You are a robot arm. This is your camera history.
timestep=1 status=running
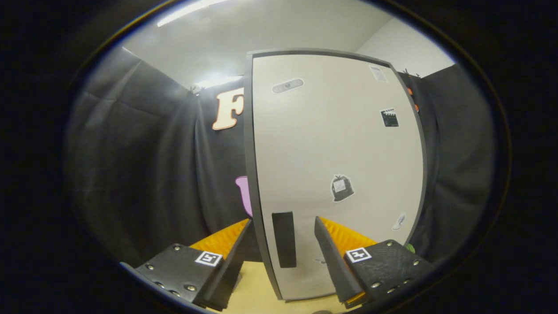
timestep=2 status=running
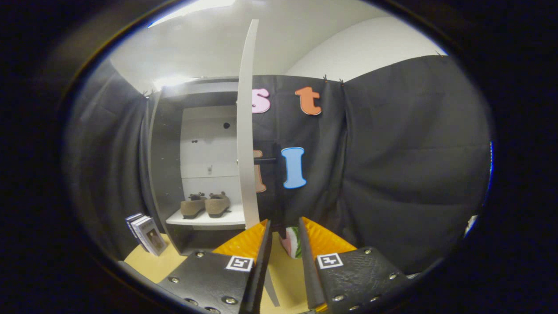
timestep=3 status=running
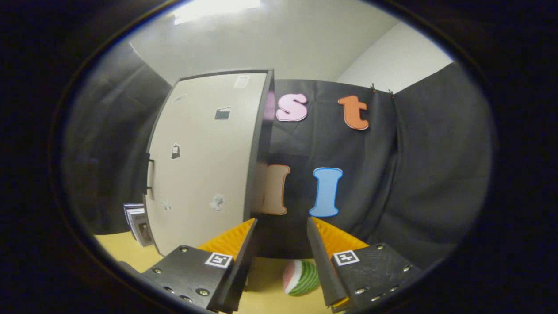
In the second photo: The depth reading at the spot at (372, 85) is 0.701 m.
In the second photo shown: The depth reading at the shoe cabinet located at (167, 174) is 0.484 m.
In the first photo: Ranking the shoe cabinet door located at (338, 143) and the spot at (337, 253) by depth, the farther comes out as the shoe cabinet door located at (338, 143).
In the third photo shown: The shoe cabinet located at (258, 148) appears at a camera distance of 0.354 m.
